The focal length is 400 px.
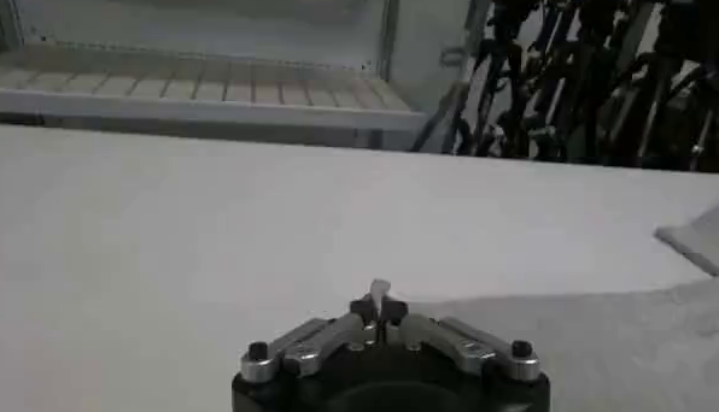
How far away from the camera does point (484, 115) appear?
1032mm

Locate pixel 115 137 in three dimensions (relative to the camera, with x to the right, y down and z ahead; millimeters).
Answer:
(-269, -75, 432)

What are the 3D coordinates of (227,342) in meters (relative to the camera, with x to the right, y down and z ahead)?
(-0.077, 0.080, 0.230)

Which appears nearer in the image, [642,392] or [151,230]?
[642,392]

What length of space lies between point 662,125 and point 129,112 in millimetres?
1471

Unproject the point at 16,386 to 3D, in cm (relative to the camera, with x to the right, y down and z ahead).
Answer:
(-16.8, 8.8, 19.0)

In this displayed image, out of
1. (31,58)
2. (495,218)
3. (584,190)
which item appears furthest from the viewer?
(31,58)

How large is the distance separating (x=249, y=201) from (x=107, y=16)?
0.923m

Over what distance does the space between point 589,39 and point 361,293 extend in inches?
44.64

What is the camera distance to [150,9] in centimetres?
98.3

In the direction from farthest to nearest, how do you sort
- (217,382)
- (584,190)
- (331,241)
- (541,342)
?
(584,190), (331,241), (541,342), (217,382)

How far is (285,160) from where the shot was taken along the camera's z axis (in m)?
0.450

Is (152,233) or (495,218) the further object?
(495,218)

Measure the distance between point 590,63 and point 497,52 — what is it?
0.987ft

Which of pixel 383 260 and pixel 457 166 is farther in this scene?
pixel 457 166

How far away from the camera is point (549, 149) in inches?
45.85

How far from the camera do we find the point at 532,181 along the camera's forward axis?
1.648 feet

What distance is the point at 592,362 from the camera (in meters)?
0.263

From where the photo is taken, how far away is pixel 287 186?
0.401 metres

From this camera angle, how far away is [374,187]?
42.8 cm

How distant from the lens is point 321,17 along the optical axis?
1087 mm

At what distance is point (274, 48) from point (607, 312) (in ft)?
3.401

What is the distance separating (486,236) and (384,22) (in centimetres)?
91.5
